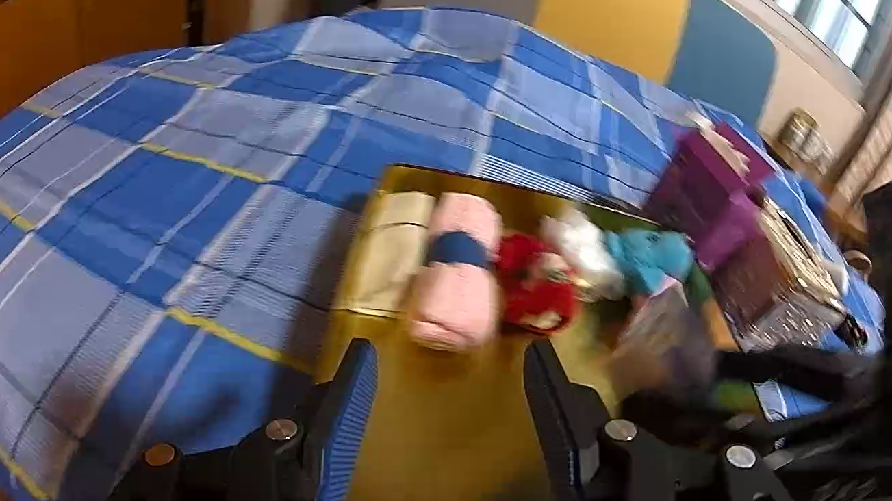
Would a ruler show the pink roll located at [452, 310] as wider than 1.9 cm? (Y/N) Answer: Y.
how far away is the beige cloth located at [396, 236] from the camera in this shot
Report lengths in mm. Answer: 292 mm.
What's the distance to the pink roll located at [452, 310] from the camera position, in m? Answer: 0.241 m.
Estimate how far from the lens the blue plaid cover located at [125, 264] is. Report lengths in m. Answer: 0.240 m.
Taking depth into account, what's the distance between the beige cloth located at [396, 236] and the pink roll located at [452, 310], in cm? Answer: 7.7 cm.
